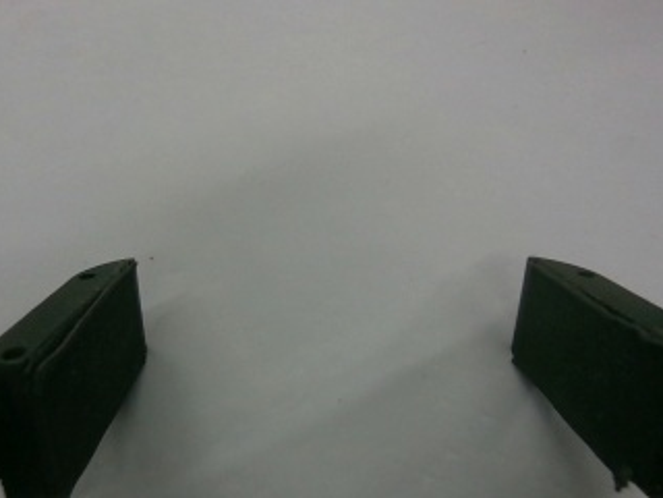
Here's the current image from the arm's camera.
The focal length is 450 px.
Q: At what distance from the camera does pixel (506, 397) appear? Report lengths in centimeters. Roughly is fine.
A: 11 centimeters
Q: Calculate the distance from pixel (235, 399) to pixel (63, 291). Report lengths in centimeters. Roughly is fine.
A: 5 centimeters
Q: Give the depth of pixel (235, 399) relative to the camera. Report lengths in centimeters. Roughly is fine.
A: 10 centimeters
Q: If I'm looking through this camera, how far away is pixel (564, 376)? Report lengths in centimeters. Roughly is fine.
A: 8 centimeters
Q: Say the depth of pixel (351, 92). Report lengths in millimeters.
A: 148 millimeters
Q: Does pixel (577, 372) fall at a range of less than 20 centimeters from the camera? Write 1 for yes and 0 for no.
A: 1
